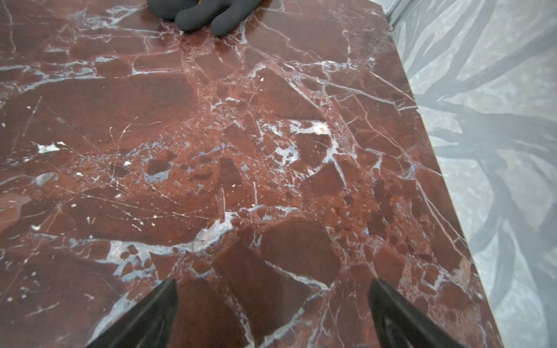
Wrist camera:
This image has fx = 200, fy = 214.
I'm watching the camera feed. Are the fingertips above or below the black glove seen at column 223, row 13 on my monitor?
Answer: Below
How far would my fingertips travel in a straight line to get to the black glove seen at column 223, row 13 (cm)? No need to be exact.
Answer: Approximately 27 centimetres
